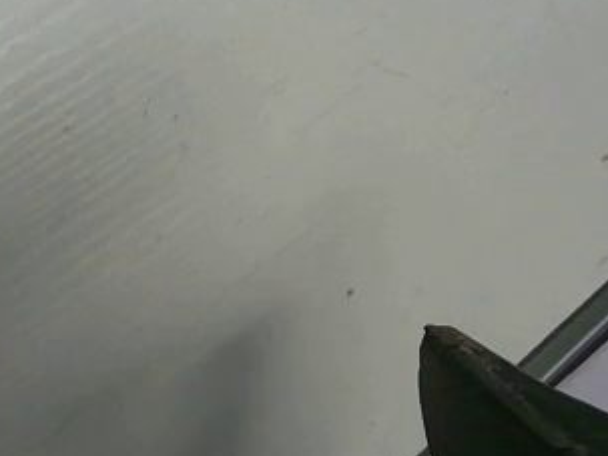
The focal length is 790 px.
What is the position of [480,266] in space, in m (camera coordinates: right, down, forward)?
(0.056, 0.012, 0.258)

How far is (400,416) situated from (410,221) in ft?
0.209

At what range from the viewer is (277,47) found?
0.203 m

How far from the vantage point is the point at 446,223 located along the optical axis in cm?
24.7

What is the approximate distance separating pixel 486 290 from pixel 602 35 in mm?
90

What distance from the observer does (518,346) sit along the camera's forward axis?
0.905 feet

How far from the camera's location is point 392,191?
233 millimetres

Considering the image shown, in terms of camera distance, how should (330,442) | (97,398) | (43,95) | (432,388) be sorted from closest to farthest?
1. (432,388)
2. (43,95)
3. (97,398)
4. (330,442)

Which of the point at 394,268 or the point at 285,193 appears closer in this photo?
the point at 285,193

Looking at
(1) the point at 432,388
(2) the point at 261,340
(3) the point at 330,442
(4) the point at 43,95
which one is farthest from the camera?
(3) the point at 330,442

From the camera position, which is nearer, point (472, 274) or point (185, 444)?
point (185, 444)

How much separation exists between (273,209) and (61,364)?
0.225ft

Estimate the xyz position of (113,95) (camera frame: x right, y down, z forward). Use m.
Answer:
(-0.045, -0.031, 0.183)

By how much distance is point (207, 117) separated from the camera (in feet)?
0.646

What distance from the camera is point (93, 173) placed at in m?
0.184

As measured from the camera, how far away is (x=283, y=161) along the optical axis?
0.211 meters

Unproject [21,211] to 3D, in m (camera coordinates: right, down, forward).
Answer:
(-0.065, -0.004, 0.177)

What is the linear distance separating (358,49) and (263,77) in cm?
3.0

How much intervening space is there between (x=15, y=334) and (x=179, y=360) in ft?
0.147

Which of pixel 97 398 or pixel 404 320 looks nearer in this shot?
pixel 97 398

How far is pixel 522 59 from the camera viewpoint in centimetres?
24.8

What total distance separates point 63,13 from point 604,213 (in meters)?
0.198

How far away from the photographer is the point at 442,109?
236 millimetres
